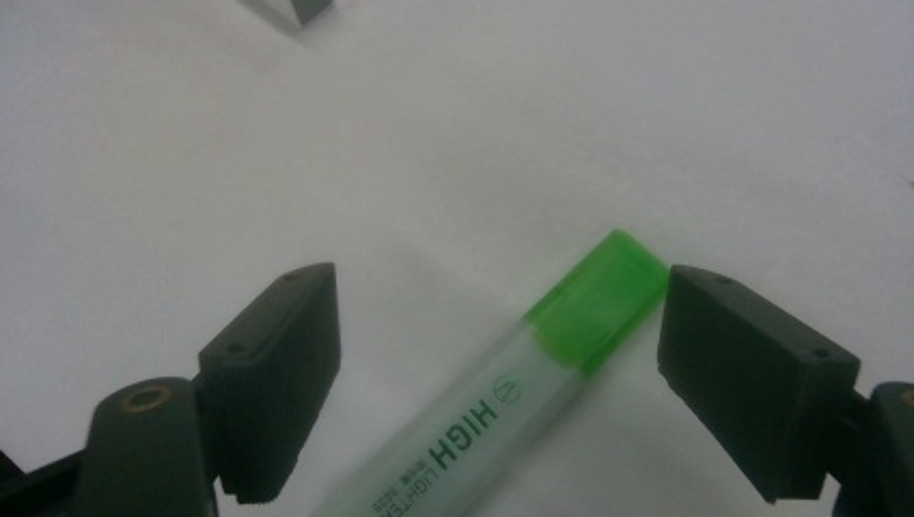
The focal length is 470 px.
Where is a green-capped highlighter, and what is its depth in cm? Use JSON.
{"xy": [432, 468], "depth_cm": 11.3}
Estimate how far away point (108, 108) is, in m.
0.174
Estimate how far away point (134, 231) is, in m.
0.155
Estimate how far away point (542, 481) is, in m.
0.125
